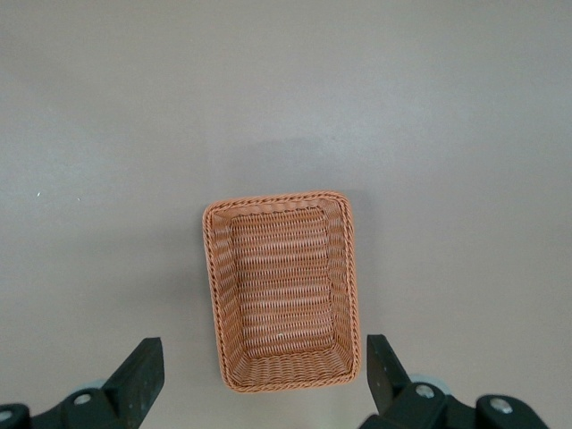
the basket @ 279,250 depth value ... 63.1 cm.
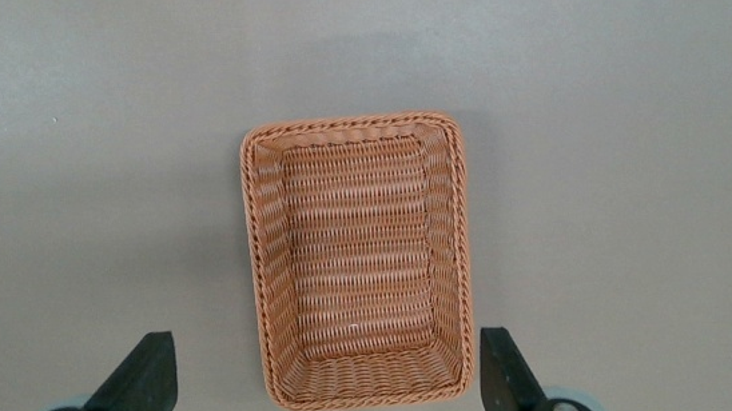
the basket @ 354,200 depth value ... 63.2 cm.
